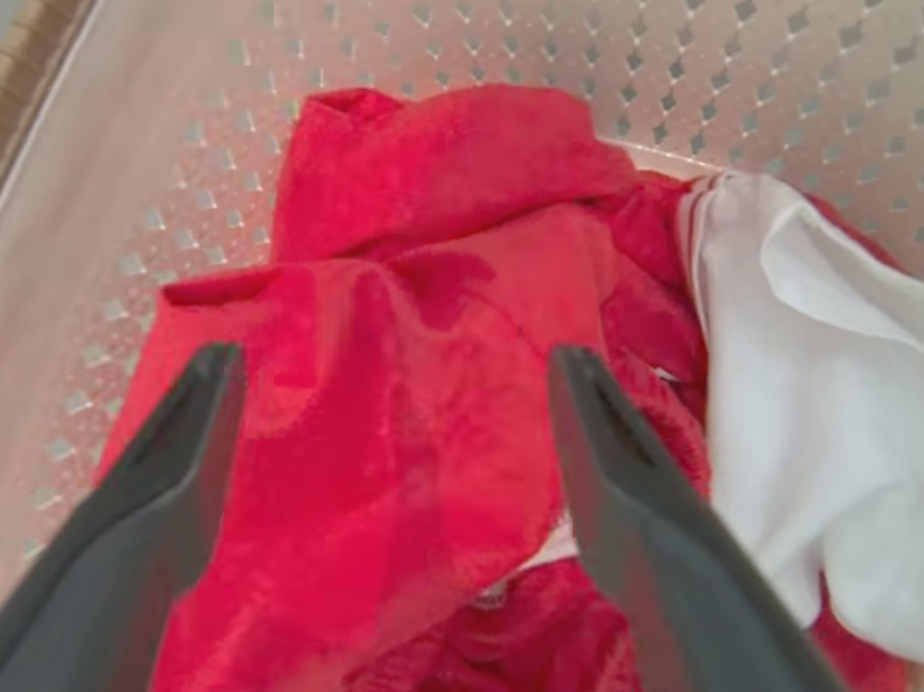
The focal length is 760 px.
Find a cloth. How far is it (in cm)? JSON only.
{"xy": [861, 411], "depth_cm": 18.8}
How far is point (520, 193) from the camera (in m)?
0.199
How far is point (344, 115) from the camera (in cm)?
21.3
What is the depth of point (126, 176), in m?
0.176
